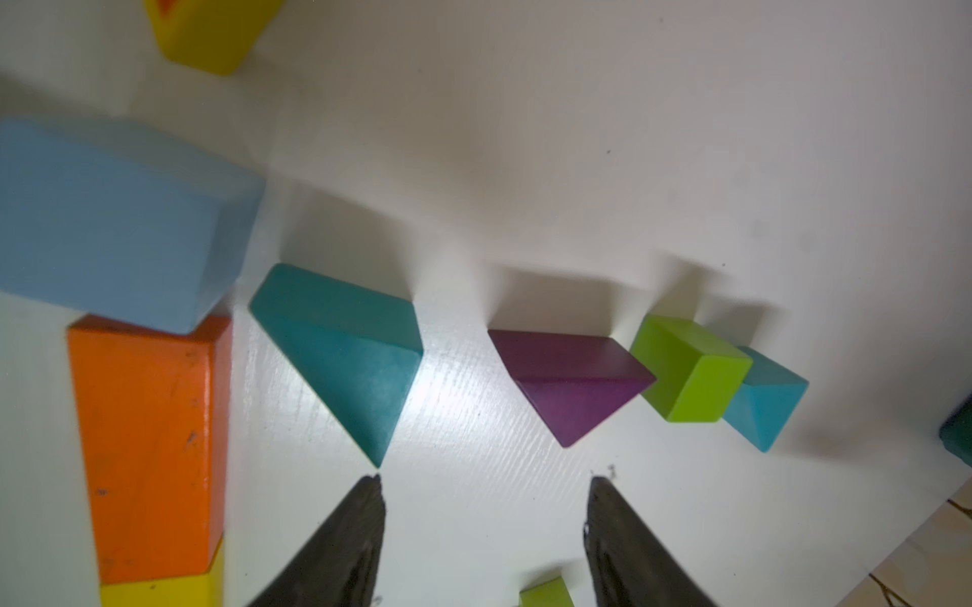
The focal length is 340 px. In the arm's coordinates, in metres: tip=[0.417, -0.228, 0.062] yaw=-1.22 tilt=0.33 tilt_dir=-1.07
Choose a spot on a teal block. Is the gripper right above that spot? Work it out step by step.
Teal block: at (342, 330)
Where the gripper would land: (448, 391)
Gap right in the picture ≈ -0.032 m
Gap up in the picture ≈ 0.045 m
Picture right, in the arm's axes = (cos(yaw), sin(yaw)) = (cos(-1.22), sin(-1.22)) = (0.344, -0.939)
Picture up, in the arm's axes = (-sin(yaw), cos(yaw)) = (0.939, 0.344)
Move = gap right × picture right + gap up × picture up = -0.032 × (0.344, -0.939) + 0.045 × (0.939, 0.344) = (0.031, 0.046) m
Goal = tip + move = (0.417, -0.228) + (0.031, 0.046) = (0.448, -0.182) m
Length of the move = √(0.031² + 0.046²) = 0.055 m
Lined up (within 0.02 m)? 0.055 ≥ 0.02, so no
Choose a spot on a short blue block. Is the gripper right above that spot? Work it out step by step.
Short blue block: at (767, 397)
Where the gripper would land: (448, 391)
Gap right in the picture ≈ 0.134 m
Gap up in the picture ≈ -0.012 m
Picture right, in the arm's axes = (cos(yaw), sin(yaw)) = (cos(-1.22), sin(-1.22)) = (0.344, -0.939)
Picture up, in the arm's axes = (-sin(yaw), cos(yaw)) = (0.939, 0.344)
Move = gap right × picture right + gap up × picture up = 0.134 × (0.344, -0.939) + (-0.012) × (0.939, 0.344) = (0.035, -0.130) m
Goal = tip + move = (0.417, -0.228) + (0.035, -0.130) = (0.452, -0.358) m
Length of the move = √(0.035² + (-0.130)²) = 0.135 m
Lined up (within 0.02 m)? 0.135 ≥ 0.02, so no
